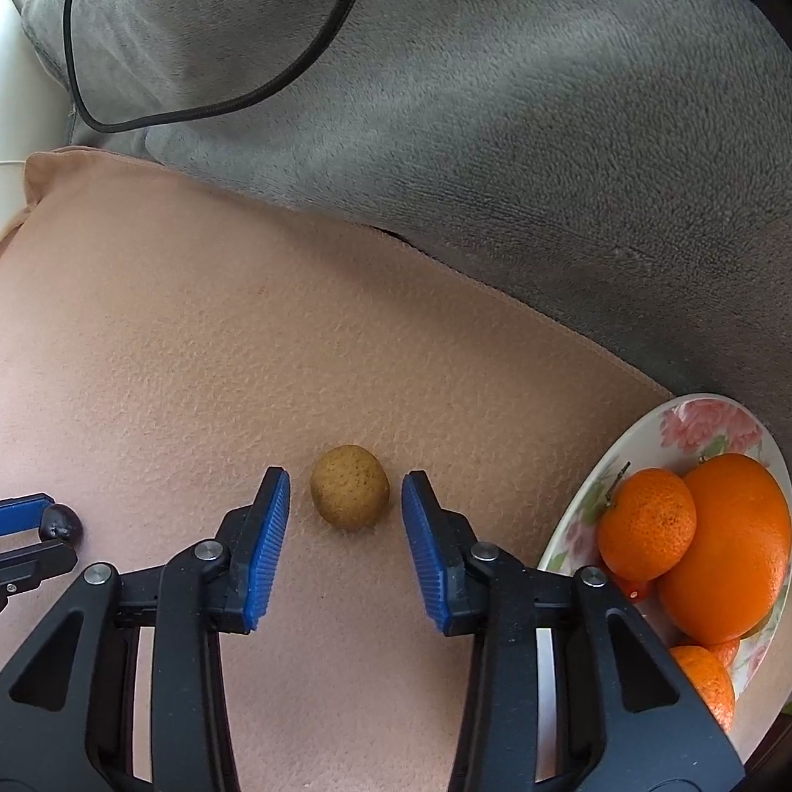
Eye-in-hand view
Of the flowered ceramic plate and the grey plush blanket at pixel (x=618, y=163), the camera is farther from the flowered ceramic plate.
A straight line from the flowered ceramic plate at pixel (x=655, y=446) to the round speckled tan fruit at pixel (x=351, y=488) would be 12 cm long.
